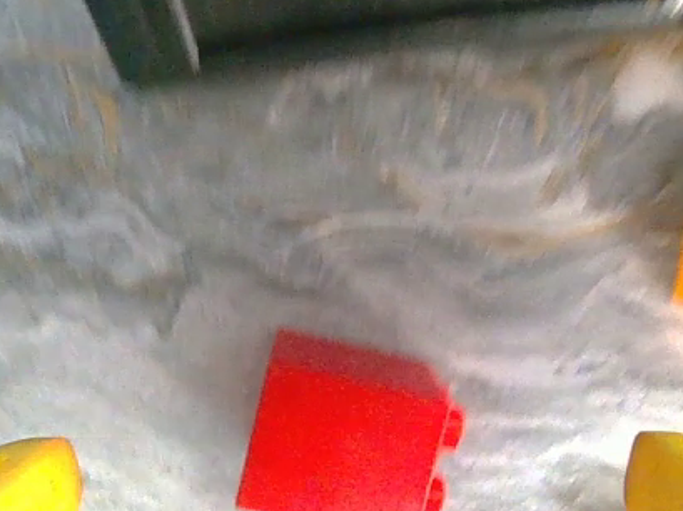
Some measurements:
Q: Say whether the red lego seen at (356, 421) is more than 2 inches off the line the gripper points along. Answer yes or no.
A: no
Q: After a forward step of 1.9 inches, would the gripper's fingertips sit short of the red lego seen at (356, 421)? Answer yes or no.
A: no
